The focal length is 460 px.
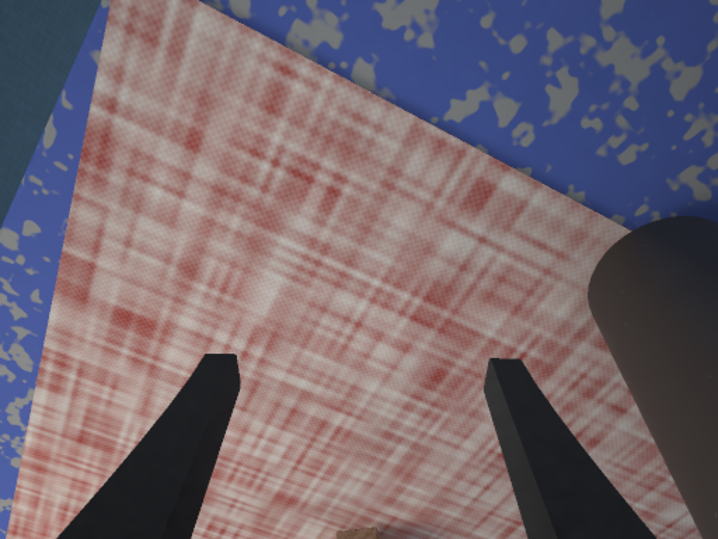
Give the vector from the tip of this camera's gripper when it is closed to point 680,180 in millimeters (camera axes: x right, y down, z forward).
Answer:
(106, -52, 53)

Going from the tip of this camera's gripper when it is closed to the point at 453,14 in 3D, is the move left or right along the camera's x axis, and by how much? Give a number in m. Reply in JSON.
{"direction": "right", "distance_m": 0.027}

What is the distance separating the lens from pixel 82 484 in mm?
240

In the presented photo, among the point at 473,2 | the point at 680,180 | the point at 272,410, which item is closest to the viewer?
the point at 473,2

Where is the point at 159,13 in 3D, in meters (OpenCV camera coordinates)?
(-0.058, -0.075, 0.135)

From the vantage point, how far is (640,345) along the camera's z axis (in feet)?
0.427

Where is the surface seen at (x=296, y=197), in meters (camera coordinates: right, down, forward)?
(-0.022, -0.025, 0.160)

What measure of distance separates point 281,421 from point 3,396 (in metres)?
0.129

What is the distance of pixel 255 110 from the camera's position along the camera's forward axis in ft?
0.481

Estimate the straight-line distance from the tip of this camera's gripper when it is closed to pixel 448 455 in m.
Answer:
0.141

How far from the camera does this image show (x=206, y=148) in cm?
15.3

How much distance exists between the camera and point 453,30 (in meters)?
0.135

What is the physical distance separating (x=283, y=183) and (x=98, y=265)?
0.081m

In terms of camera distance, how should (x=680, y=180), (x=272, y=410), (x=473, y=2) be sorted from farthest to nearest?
(x=272, y=410)
(x=680, y=180)
(x=473, y=2)

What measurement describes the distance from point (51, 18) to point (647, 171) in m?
1.111

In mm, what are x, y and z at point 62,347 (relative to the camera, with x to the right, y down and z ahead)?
(-126, 33, 196)

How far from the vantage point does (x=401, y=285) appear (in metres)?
0.175

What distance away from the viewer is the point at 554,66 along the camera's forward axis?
0.454 feet

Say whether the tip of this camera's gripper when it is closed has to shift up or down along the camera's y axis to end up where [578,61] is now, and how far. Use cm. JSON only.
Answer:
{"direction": "up", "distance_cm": 8.4}

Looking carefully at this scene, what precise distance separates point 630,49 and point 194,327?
7.06 inches

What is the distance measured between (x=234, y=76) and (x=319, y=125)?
2.9cm

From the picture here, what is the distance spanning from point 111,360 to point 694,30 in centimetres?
23.9

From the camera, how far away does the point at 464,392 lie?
19.9 cm

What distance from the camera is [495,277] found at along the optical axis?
0.172 m

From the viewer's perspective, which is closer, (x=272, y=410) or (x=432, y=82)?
(x=432, y=82)

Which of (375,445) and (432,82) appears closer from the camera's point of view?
(432,82)
